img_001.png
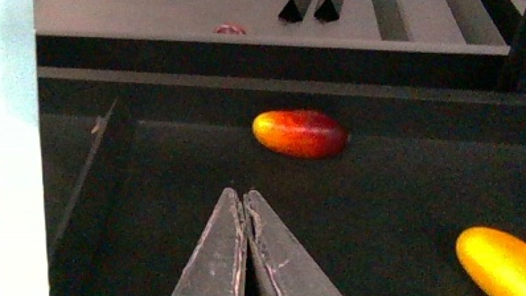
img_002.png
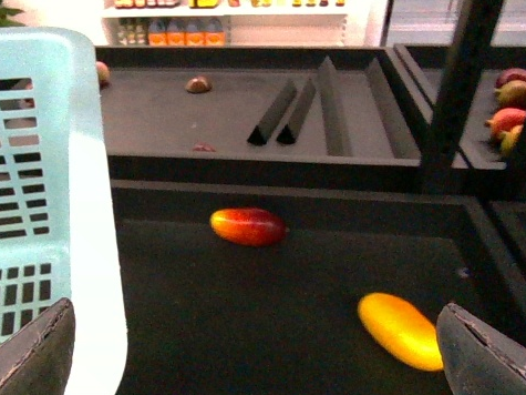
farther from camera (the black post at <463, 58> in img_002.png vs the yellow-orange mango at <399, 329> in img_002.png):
the black post
